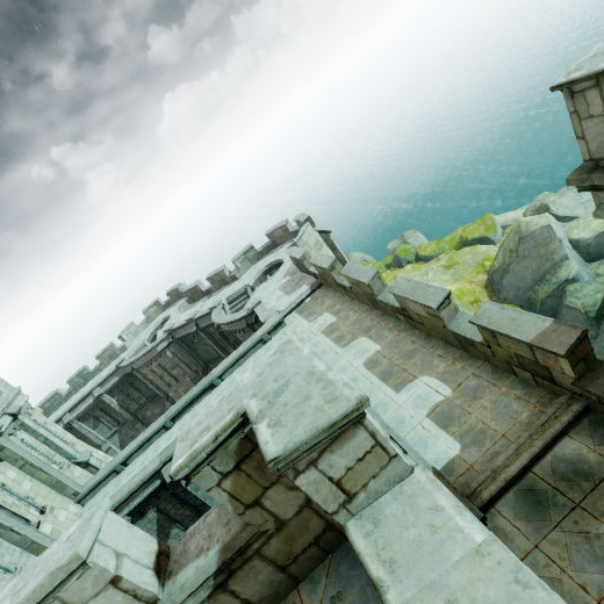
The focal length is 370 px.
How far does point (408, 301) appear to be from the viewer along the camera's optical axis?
1154 centimetres

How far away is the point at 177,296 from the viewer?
3979 cm

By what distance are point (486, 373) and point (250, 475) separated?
878 cm

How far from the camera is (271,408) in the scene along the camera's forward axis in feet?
7.84

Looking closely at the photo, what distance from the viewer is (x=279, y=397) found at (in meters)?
2.45

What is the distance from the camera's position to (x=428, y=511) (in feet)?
7.11

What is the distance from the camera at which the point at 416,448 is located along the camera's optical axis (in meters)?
9.26

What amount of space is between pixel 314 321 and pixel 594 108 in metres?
14.0

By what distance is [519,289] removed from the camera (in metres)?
24.5

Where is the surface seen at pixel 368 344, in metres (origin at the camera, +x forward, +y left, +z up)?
(13.83, -2.46, -1.61)

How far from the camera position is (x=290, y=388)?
2.49m

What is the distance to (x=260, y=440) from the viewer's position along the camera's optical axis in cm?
216

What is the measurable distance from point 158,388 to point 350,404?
35.8 metres

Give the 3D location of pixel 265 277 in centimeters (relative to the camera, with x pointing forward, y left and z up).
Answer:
(3210, 320, 207)

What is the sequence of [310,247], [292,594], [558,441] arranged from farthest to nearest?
1. [310,247]
2. [558,441]
3. [292,594]

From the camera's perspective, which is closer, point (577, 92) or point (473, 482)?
point (577, 92)

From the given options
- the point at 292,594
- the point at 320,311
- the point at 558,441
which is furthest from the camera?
the point at 320,311

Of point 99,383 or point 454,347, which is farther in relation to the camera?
point 99,383

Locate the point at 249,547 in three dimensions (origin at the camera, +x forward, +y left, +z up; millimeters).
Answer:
(2819, 418, -1932)

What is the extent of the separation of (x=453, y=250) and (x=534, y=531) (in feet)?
94.9

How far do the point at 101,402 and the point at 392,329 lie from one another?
31.8 m

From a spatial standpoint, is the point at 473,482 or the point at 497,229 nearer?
the point at 473,482

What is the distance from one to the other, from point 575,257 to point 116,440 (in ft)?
134
